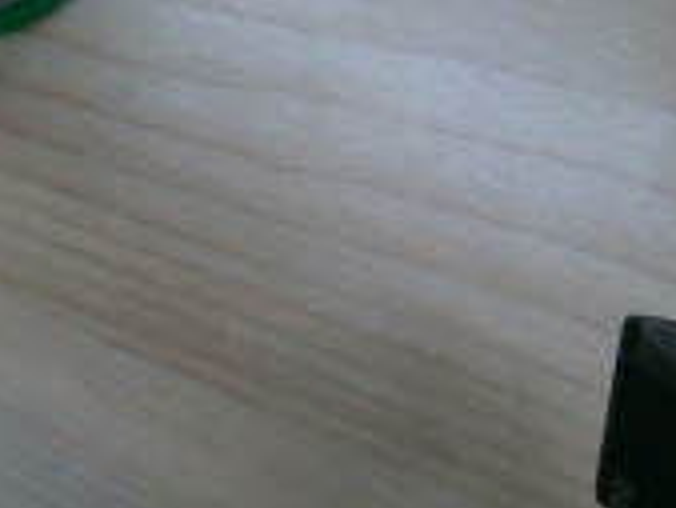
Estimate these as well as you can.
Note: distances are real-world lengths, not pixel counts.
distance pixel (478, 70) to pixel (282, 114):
2.8 cm
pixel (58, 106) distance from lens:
11.8 cm
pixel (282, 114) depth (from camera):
12.3 cm
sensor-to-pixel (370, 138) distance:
12.6 cm
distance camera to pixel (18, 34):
11.6 cm
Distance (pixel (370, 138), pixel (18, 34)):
5.1 cm
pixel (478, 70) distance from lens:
12.8 cm
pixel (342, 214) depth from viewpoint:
12.5 cm
